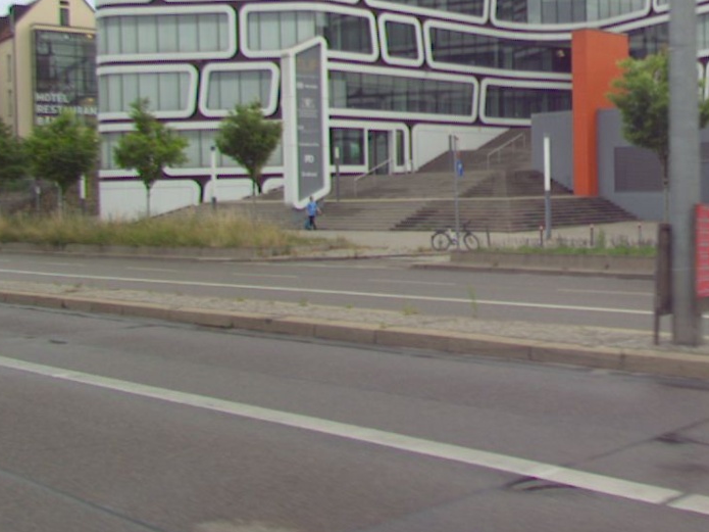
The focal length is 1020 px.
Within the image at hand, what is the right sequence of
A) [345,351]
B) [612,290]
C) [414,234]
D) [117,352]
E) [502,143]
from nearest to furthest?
[345,351]
[117,352]
[612,290]
[414,234]
[502,143]

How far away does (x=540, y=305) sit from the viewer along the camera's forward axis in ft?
51.2

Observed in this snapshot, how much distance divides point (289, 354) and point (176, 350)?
1.57m

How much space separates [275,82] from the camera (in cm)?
6514

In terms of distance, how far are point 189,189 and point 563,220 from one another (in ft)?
96.3

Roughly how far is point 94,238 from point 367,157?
2555cm

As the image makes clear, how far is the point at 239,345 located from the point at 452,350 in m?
2.60

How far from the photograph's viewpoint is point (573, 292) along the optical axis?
18439 millimetres

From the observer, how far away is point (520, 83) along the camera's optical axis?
247ft

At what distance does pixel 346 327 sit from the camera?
476 inches

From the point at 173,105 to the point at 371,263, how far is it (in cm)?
3889

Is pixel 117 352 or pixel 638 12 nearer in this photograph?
pixel 117 352

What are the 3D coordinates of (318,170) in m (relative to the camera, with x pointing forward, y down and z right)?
(55.64, -4.99, -1.74)

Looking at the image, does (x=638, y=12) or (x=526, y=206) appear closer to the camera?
(x=526, y=206)

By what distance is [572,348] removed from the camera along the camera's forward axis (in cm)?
944

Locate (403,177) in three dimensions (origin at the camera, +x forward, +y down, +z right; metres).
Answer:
(57.47, -4.82, 2.79)

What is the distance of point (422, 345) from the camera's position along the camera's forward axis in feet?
36.1

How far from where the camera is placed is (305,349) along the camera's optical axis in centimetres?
1122

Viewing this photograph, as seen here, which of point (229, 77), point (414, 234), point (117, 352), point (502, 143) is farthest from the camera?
point (502, 143)

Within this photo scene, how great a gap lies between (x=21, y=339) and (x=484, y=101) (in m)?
62.4

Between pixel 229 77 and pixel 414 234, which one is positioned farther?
pixel 229 77

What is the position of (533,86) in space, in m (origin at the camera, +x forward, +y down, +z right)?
(75.55, -13.14, 13.40)

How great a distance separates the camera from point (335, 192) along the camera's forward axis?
59.7 meters
